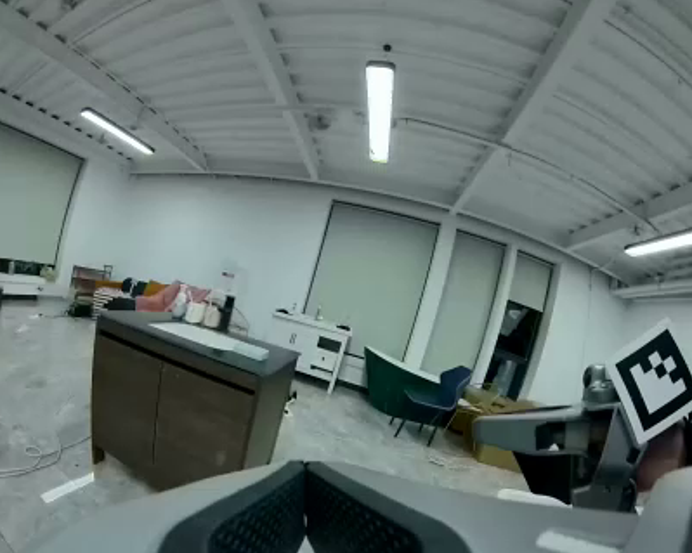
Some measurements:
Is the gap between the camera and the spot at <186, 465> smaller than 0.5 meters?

No.

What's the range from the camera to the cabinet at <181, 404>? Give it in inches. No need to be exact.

Around 28 inches.

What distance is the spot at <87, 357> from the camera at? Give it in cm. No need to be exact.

Around 167 centimeters.

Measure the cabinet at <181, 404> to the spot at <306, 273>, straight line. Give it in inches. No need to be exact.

Around 125 inches.

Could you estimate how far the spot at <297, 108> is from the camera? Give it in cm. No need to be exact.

Around 232 centimeters.

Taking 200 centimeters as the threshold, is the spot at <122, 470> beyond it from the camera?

No.

